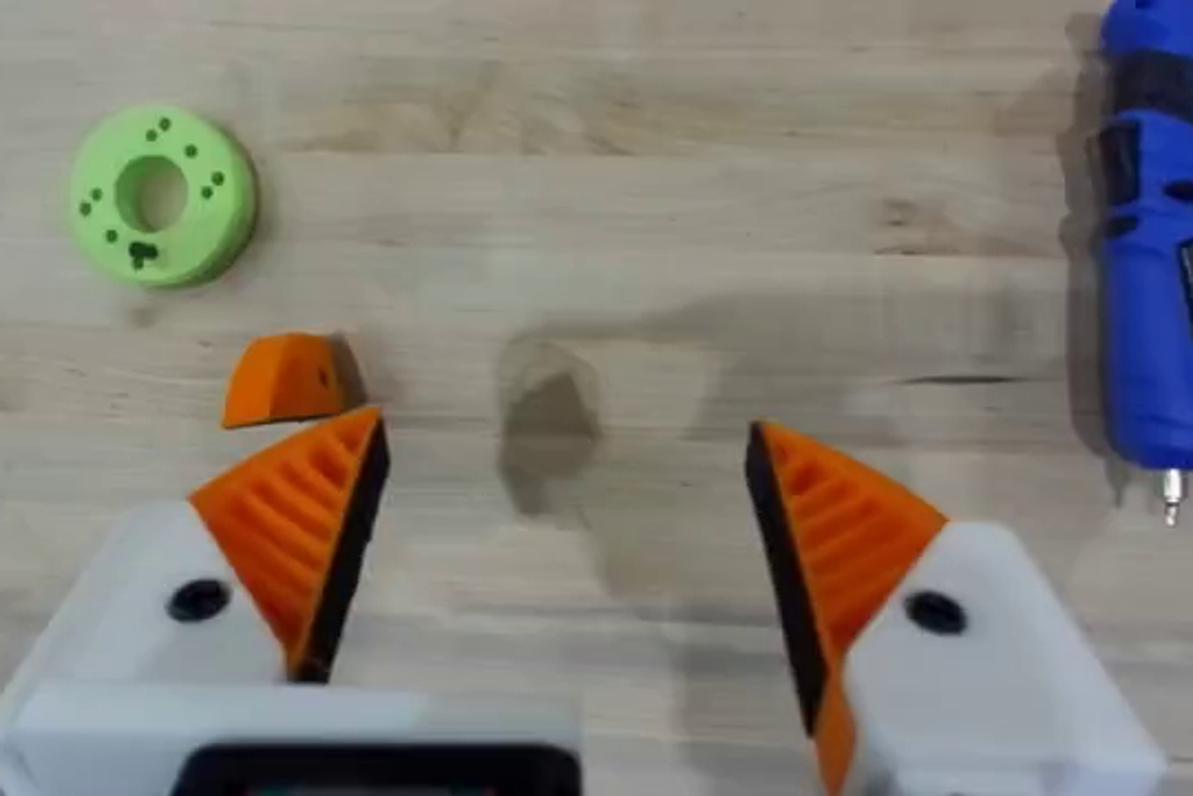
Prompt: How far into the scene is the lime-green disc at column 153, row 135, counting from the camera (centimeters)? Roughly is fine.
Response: 40 centimeters

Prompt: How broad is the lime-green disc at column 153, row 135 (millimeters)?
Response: 92 millimeters

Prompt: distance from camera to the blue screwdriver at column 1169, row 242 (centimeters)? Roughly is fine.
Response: 34 centimeters

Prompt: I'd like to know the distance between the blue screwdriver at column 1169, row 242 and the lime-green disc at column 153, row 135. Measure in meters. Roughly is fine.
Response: 0.46 meters

